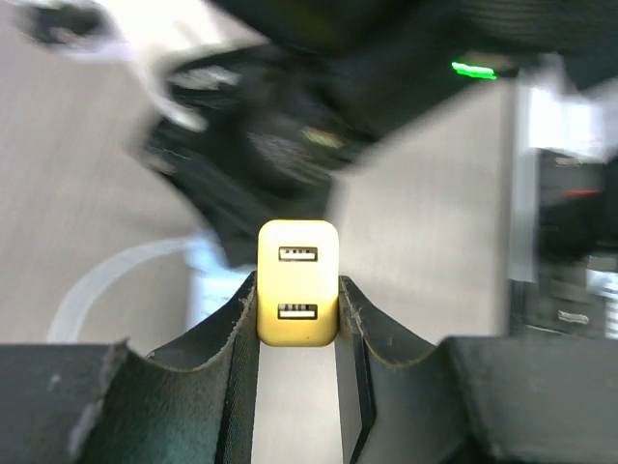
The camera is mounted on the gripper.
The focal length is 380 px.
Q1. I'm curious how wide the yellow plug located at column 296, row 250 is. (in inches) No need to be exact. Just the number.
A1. 1

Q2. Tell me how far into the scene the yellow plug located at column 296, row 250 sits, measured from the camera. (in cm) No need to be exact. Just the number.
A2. 12

